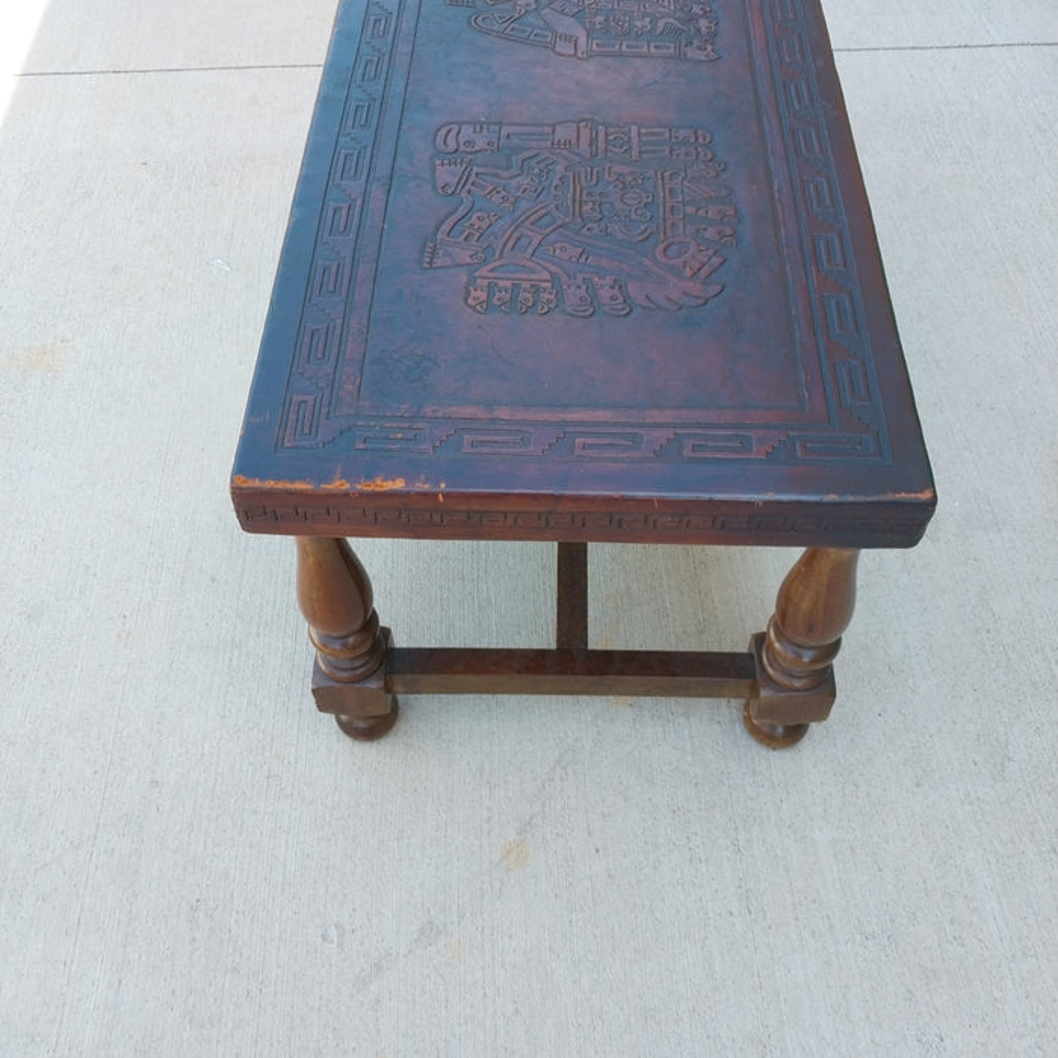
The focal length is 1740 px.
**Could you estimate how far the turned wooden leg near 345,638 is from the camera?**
Estimated at 178 cm.

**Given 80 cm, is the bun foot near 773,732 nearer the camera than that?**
nope

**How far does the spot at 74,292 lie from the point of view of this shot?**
About 234 cm.

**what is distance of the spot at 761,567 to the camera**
The camera is 204 cm from the spot at 761,567.

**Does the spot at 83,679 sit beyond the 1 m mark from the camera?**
yep

